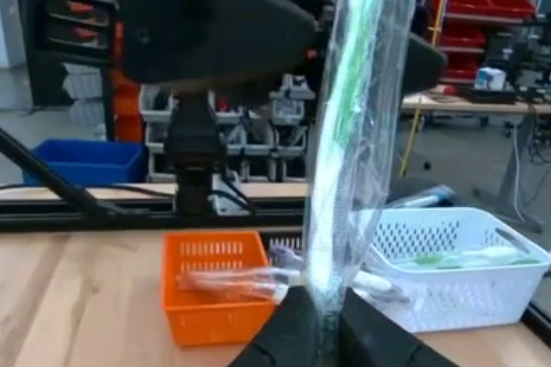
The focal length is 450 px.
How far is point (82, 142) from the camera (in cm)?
233.1
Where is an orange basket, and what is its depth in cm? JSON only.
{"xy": [213, 317], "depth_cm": 42.2}
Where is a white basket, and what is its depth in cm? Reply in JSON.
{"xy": [464, 298], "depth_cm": 46.6}
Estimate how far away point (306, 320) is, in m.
0.085
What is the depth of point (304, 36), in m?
0.124
